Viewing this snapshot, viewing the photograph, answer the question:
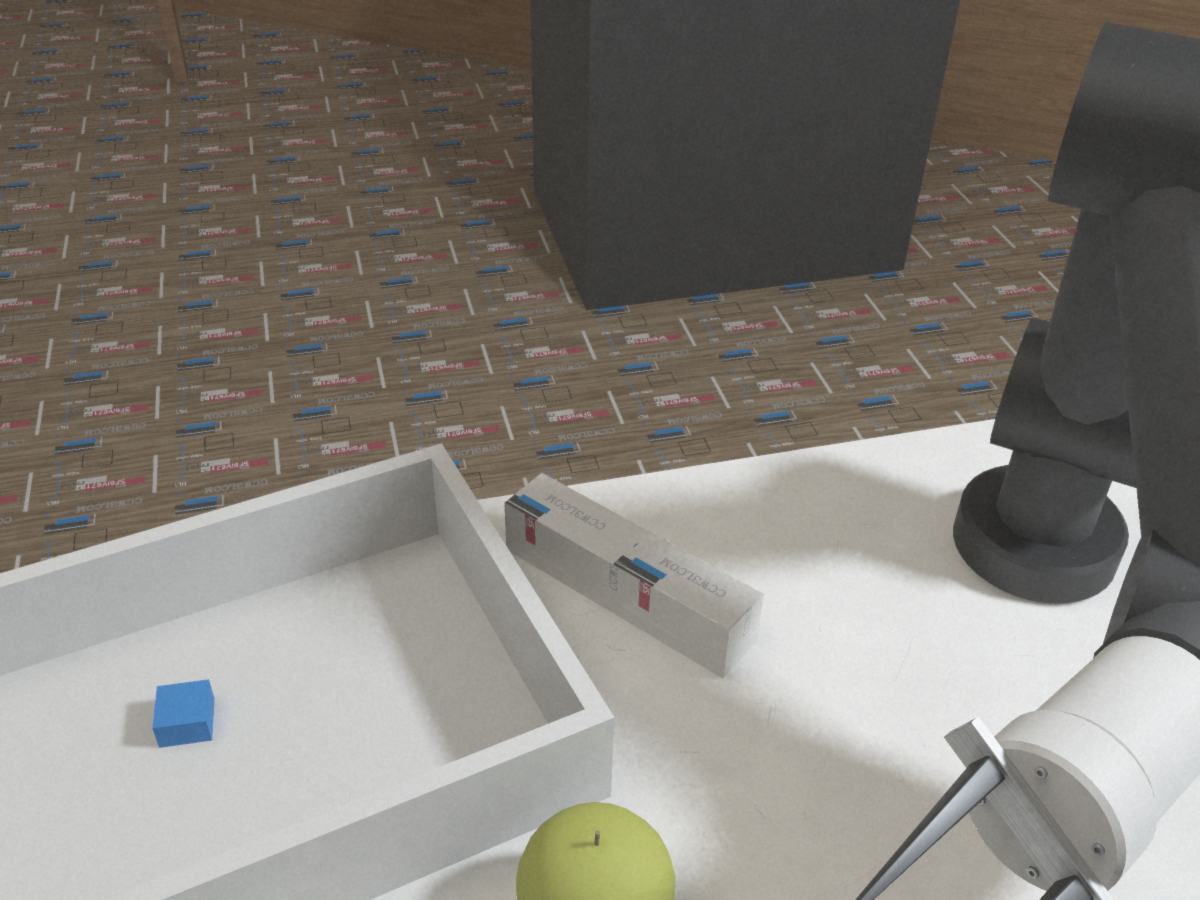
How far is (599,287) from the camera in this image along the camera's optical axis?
273.2 centimetres

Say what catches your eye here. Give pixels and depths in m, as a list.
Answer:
- box [634,573]: 0.786 m

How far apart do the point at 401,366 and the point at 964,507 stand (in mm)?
1871

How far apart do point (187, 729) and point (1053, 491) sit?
0.570m

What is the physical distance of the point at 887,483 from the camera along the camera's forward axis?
3.051ft

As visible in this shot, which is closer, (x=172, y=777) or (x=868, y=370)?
(x=172, y=777)

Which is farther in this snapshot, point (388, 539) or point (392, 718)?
point (388, 539)

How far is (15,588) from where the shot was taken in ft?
2.409

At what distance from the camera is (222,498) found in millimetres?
2262

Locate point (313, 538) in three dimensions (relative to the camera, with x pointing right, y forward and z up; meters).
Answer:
(-0.194, 0.821, -0.060)

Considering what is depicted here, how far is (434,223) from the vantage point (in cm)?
305.6

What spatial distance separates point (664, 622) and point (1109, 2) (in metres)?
2.912

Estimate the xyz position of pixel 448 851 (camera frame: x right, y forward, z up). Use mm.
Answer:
(-83, 667, -221)

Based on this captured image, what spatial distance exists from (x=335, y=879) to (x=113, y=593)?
10.11 inches

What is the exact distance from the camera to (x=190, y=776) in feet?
2.341

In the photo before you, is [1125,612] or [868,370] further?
[868,370]

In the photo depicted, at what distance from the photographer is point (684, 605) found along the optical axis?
766mm

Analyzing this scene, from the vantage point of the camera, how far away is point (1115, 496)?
3.031 ft
